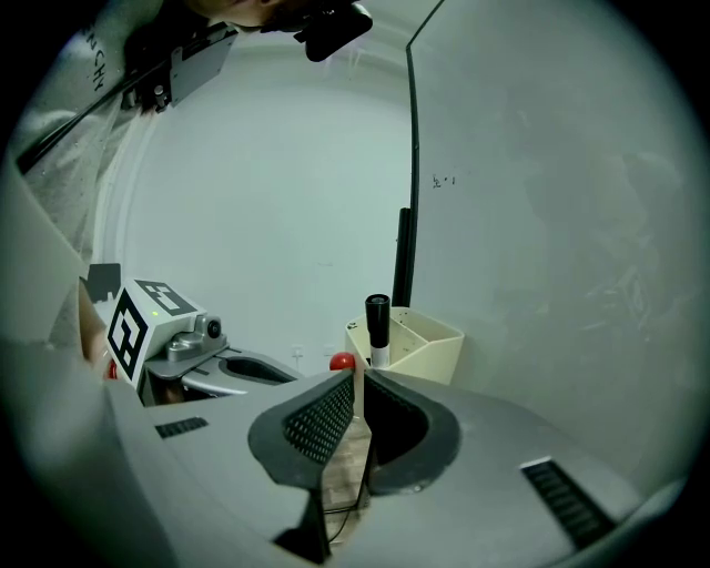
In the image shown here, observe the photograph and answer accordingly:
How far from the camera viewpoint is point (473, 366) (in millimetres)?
136

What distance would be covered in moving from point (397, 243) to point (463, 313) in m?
0.167

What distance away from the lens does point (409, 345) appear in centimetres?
15.8

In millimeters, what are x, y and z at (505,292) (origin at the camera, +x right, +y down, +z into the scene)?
(131, 8, 117)

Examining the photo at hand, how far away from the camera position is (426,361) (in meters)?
0.133

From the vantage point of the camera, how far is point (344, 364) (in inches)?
6.32

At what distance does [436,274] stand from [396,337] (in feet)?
0.317

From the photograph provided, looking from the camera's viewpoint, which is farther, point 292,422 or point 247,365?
point 247,365

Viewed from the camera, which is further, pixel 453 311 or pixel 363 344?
pixel 363 344

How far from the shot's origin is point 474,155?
0.466 feet

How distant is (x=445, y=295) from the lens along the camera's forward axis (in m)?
0.188

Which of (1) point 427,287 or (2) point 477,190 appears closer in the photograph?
(2) point 477,190

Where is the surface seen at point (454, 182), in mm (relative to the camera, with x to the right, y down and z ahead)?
(126, -127, 176)

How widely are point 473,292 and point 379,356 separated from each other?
0.379ft

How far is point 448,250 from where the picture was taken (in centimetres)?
18.7

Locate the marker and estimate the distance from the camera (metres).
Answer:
(377, 327), 0.120 metres

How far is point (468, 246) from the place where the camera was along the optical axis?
0.159 metres

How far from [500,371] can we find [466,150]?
0.801 ft
